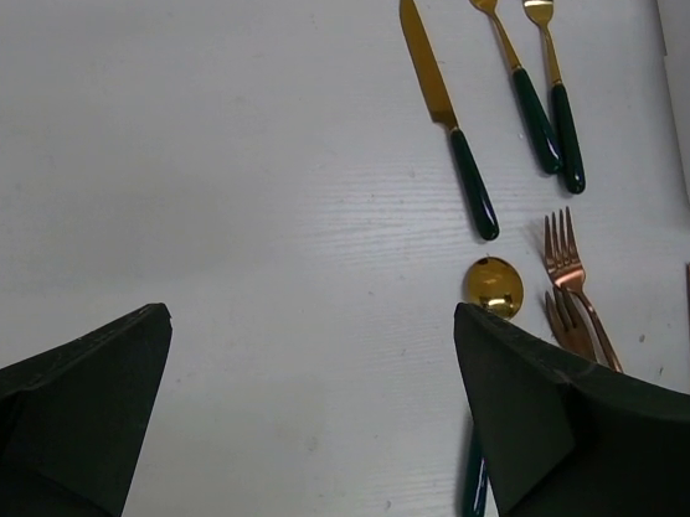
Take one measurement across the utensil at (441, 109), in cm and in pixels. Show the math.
Real size ≈ 18.9 cm
Edges: (400, 1), (492, 240)
Apparent size = √((492 − 400)² + (240 − 1)²) = 256 px
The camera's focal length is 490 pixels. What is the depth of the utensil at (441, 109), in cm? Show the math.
Distance from the camera = focal length × real size ÷ apparent size = 490 × 18.9 ÷ 256 = 36.2 cm
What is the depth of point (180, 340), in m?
0.315
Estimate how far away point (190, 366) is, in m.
0.314
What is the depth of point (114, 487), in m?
0.114
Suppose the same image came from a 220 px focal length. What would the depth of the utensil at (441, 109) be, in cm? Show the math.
Distance from the camera = focal length × real size ÷ apparent size = 220 × 18.9 ÷ 256 = 16.2 cm
